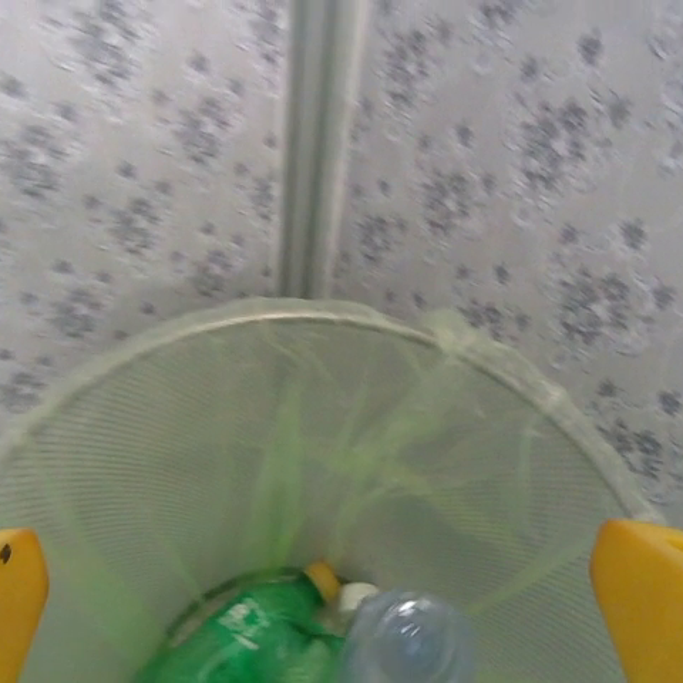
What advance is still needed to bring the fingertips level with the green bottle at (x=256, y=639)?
184 mm from the fingertips.
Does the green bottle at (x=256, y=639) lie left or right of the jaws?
My answer: left.
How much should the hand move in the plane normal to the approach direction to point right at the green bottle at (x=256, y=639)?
Move 39 mm to the left and 271 mm down.
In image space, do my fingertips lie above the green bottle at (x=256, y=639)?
Yes.
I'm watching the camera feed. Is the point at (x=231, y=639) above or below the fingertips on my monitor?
The point at (x=231, y=639) appears below the fingertips in the image.
